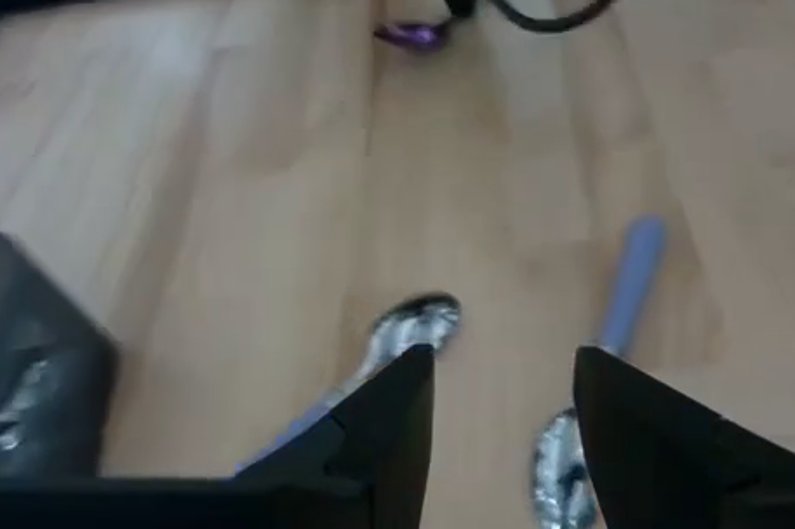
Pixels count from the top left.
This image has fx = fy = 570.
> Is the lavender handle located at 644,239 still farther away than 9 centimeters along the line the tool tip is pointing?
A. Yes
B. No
A
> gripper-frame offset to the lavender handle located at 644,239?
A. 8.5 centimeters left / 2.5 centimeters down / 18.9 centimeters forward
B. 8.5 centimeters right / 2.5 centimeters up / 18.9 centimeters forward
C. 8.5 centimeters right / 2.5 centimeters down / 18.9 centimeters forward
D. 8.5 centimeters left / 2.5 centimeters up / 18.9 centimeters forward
C
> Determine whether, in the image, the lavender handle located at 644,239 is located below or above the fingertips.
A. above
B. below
A
